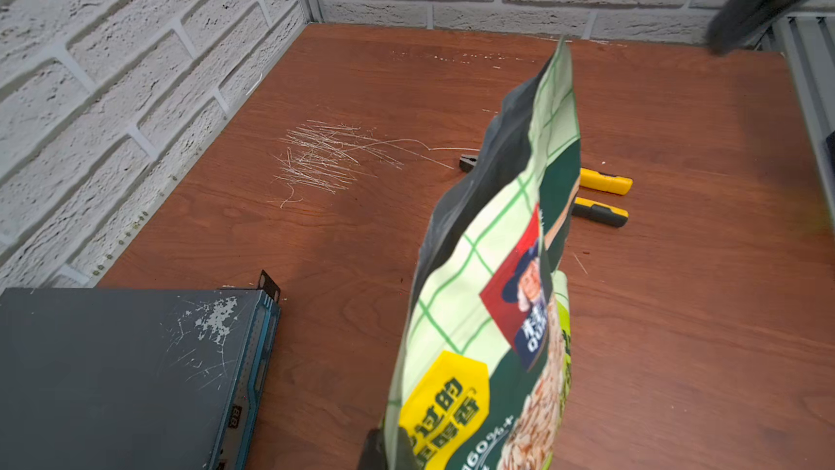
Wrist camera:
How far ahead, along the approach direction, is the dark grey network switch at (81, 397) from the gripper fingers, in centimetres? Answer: 12.9 centimetres
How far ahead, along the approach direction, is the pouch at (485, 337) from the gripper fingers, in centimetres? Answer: 1.8 centimetres
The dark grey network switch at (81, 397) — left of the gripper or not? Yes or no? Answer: yes
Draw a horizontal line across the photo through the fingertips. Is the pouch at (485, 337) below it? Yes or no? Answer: no
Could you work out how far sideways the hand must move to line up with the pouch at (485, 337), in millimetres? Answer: right by 30 millimetres
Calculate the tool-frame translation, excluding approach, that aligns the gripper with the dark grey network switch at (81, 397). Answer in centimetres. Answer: left by 25.5 centimetres, then down by 13.3 centimetres
